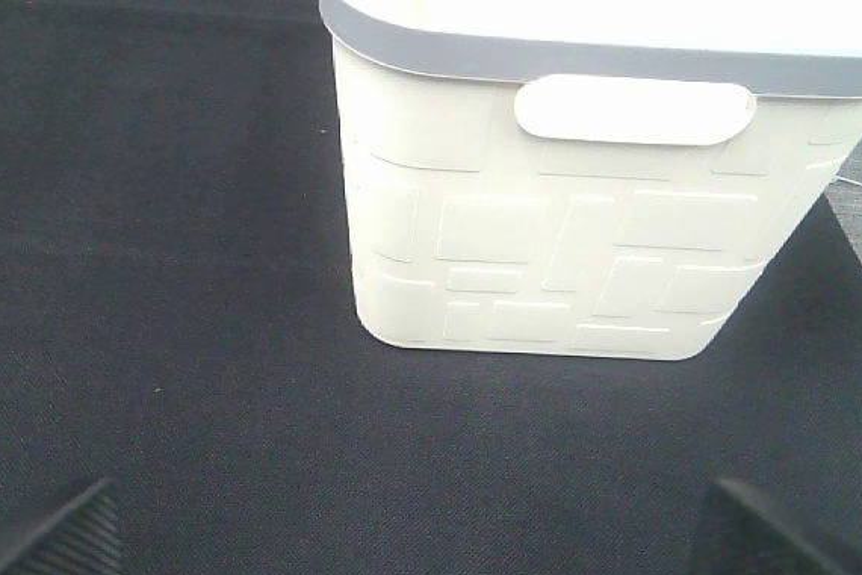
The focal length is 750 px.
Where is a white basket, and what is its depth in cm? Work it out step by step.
Pixel: (589, 212)
Opposite edges: (345, 180), (830, 180)
Size in pixels = 830 - 345 = 485 px
Physical size: about 20.4 cm
Distance from the camera = focal length * physical size / size in pixels = 750 * 20.4 / 485 = 31.5 cm
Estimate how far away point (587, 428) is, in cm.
39.2
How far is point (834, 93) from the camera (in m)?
0.277
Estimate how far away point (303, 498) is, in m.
0.360
